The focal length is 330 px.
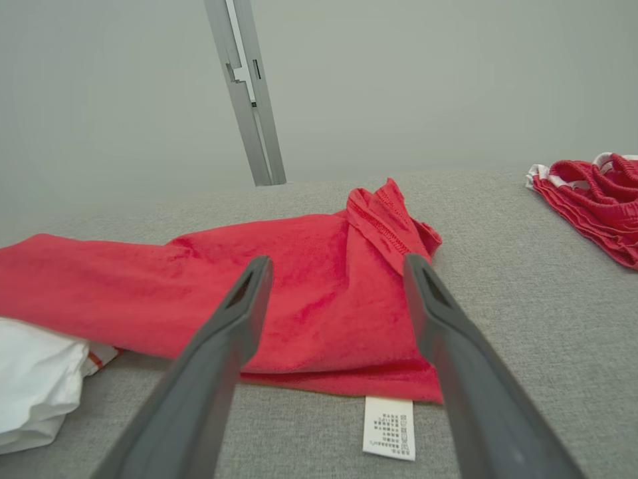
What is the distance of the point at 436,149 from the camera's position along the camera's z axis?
706 mm

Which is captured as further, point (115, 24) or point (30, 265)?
point (115, 24)

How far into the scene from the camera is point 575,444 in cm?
15.3

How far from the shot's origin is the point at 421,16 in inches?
22.63

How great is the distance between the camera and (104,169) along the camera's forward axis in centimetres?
77.9

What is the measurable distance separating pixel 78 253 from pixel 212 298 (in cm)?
10.6

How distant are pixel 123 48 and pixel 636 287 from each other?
840 millimetres

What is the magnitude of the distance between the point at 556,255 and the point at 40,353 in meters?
0.366

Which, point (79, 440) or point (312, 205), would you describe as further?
point (312, 205)

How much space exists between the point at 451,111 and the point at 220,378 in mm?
721

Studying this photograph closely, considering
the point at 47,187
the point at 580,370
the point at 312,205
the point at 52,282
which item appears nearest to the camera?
the point at 580,370

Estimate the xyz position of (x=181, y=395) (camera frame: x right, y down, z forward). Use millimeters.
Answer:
(-26, 29, 62)

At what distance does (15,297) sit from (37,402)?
3.04 inches

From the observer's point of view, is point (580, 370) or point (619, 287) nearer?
point (580, 370)

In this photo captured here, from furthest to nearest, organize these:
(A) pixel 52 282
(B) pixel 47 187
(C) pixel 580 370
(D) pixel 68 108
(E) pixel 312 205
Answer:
1. (B) pixel 47 187
2. (D) pixel 68 108
3. (E) pixel 312 205
4. (A) pixel 52 282
5. (C) pixel 580 370

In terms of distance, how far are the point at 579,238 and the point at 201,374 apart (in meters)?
0.322

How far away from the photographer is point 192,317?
206 mm

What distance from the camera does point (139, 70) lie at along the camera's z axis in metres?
0.653

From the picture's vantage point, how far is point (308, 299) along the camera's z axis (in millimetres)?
225

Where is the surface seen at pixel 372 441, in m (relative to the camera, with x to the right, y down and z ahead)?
(0.027, 0.102, 0.164)

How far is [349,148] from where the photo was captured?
0.716m

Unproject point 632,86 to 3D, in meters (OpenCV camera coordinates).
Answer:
(0.620, -0.304, 0.608)

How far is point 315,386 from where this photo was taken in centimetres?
19.0
